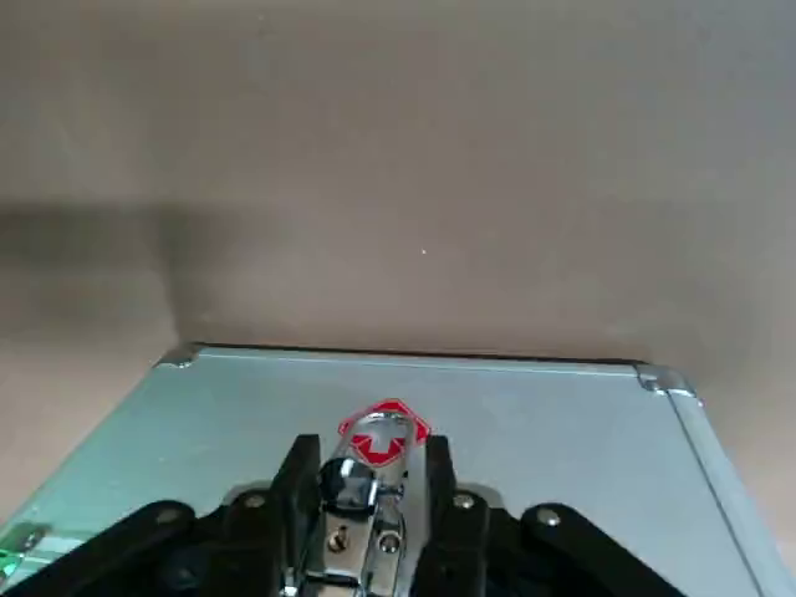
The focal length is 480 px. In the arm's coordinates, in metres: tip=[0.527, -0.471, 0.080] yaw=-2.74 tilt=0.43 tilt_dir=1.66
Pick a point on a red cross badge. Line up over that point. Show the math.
Red cross badge: at (383, 429)
Where the gripper would land: (377, 451)
Error right in the picture ≈ 0.000 m
Error up in the picture ≈ 0.000 m
Picture right, in the arm's axes = (cos(yaw), sin(yaw)) = (cos(-2.74), sin(-2.74)) = (-0.920, -0.391)
Picture up, in the arm's axes = (-sin(yaw), cos(yaw)) = (0.391, -0.920)
Move = error right × picture right + error up × picture up = 0.000 × (-0.920, -0.391) + 0.000 × (0.391, -0.920) = (0.000, 0.000) m
Target = tip + move = (0.527, -0.471) + (0.000, 0.000) = (0.527, -0.471) m
Distance to move = √(0.000² + 0.000²) = 0.000 m
Lined up already (within 0.02 m)? 0.000 < 0.02, so yes
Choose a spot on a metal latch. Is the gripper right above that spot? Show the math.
Metal latch: at (355, 499)
Where the gripper would land: (377, 451)
Error right in the picture ≈ -0.001 m
Error up in the picture ≈ 0.011 m (measured in the arm's xy plane; from this camera angle, the point appears below the landing spot)
Picture right, in the arm's axes = (cos(yaw), sin(yaw)) = (cos(-2.74), sin(-2.74)) = (-0.920, -0.391)
Picture up, in the arm's axes = (-sin(yaw), cos(yaw)) = (0.391, -0.920)
Move = error right × picture right + error up × picture up = -0.001 × (-0.920, -0.391) + 0.011 × (0.391, -0.920) = (0.005, -0.010) m
Target = tip + move = (0.527, -0.471) + (0.005, -0.010) = (0.532, -0.481) m
Distance to move = √(0.005² + (-0.010)²) = 0.011 m
Lined up (within 0.02 m)? 0.011 < 0.02, so yes
